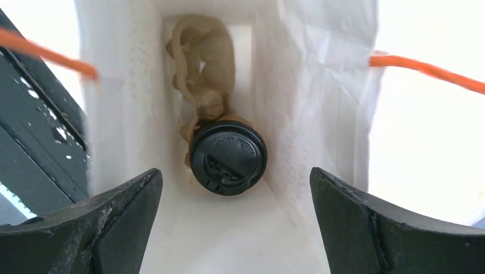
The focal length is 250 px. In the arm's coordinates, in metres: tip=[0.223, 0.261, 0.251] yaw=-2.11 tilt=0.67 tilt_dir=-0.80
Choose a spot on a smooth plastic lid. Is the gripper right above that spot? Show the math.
Smooth plastic lid: at (227, 149)
Spot straight below the gripper: (215, 133)
Error right in the image ≈ 0.013 m
Error up in the image ≈ -0.019 m
Image right, in the arm's axes = (cos(yaw), sin(yaw)) = (cos(-2.11), sin(-2.11)) = (-0.513, -0.858)
Image up, in the arm's axes = (-sin(yaw), cos(yaw)) = (0.858, -0.513)
Move = error right × image right + error up × image up = 0.013 × (-0.513, -0.858) + (-0.019) × (0.858, -0.513) = (-0.023, -0.001) m
Goal = tip + move = (0.223, 0.261) + (-0.023, -0.001) = (0.200, 0.260) m
Distance to move = √((-0.023)² + (-0.001)²) = 0.023 m
Lined up (within 0.02 m)? 0.023 ≥ 0.02, so no
